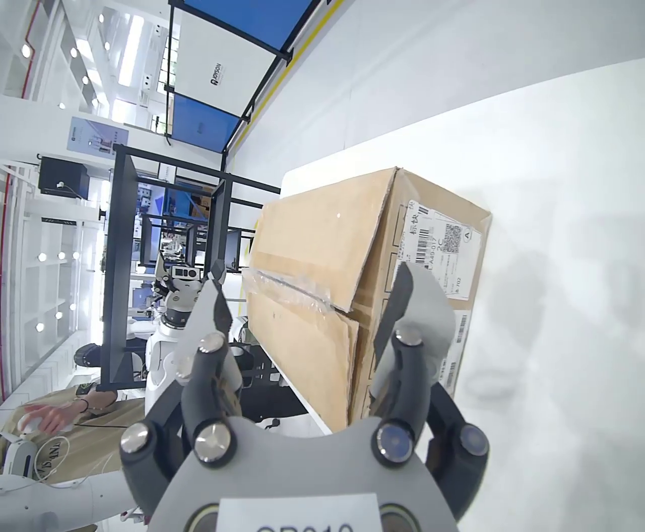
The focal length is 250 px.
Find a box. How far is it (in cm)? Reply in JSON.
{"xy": [330, 248], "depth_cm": 24.7}
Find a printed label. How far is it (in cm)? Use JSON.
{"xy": [341, 512], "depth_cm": 4.5}
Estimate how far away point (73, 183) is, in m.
2.588
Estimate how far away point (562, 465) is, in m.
0.191
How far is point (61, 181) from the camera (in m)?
2.530
